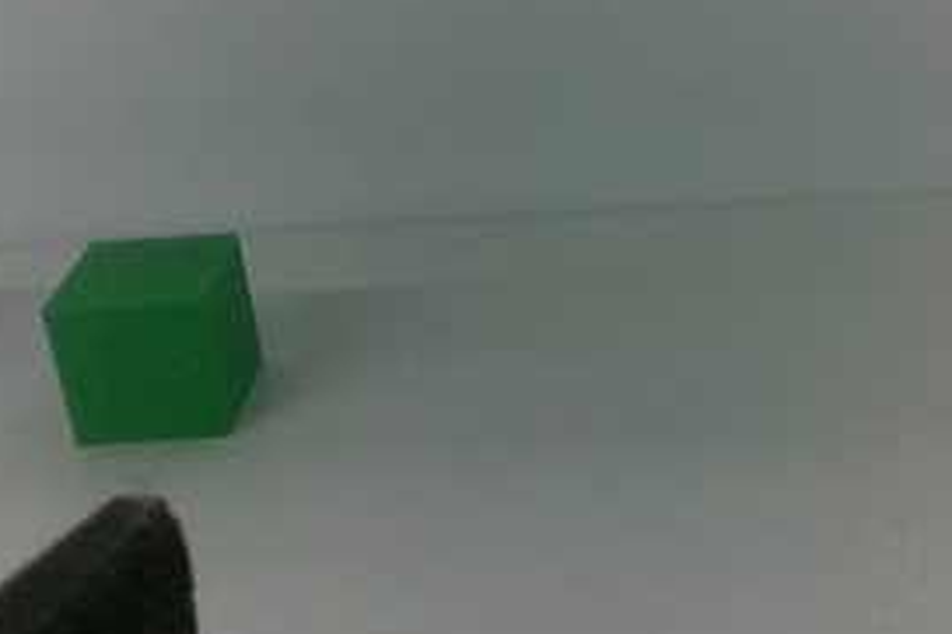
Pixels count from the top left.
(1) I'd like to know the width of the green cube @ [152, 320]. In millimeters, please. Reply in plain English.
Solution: In reality, the green cube @ [152, 320] is 68 mm wide.
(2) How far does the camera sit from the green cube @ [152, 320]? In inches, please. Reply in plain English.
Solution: From where the picture was taken, the green cube @ [152, 320] is about 19.6 in away.
